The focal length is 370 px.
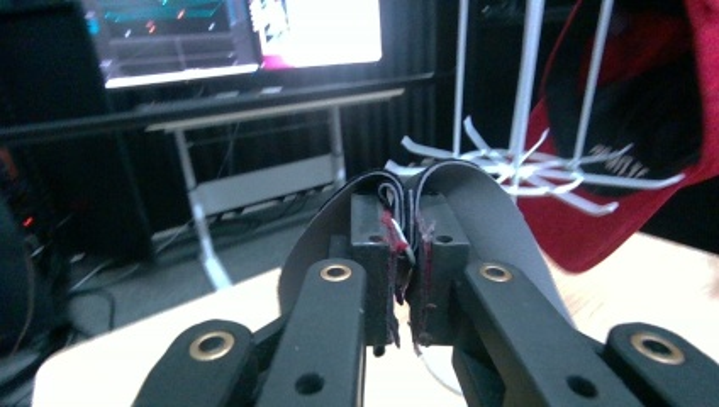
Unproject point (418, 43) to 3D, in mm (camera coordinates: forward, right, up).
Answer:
(2161, 343, 949)

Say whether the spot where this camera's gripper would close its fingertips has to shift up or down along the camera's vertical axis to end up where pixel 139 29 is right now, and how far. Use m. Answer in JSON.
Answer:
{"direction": "up", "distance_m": 0.642}

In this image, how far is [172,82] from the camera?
1.427m

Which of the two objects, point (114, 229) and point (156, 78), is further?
point (114, 229)

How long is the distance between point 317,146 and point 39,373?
6.638ft

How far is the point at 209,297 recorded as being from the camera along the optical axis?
0.506 metres

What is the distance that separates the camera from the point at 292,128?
217.0cm

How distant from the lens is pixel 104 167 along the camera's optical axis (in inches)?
55.28

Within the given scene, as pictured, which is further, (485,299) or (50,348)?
(50,348)

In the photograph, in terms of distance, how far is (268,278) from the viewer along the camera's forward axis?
540 millimetres

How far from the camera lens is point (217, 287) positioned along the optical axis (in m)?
1.535

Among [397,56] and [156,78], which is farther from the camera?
[397,56]

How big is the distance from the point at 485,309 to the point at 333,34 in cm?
184.5

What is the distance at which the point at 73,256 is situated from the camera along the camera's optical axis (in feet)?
5.719

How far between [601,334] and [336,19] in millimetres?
1685

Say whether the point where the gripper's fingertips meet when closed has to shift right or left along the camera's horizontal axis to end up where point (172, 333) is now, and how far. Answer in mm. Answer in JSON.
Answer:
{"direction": "left", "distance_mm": 238}

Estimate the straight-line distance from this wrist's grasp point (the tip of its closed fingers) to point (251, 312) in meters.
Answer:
0.408

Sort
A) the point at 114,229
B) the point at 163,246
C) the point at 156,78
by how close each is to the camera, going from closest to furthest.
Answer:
the point at 156,78 < the point at 114,229 < the point at 163,246

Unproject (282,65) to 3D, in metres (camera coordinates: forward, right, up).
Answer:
(1.656, -0.349, 0.627)

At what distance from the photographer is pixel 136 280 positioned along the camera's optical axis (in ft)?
5.469

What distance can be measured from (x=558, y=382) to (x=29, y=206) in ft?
6.814

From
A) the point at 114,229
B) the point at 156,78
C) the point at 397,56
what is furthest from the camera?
the point at 397,56

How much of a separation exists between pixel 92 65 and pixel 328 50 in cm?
93.7

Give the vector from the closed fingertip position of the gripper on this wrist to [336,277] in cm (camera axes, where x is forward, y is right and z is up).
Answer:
(-4.0, -1.4, -0.7)

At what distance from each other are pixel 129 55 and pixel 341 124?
1367 millimetres

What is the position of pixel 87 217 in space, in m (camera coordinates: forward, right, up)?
(1.575, -1.175, -0.058)

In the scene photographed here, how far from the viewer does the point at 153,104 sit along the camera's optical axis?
1441mm
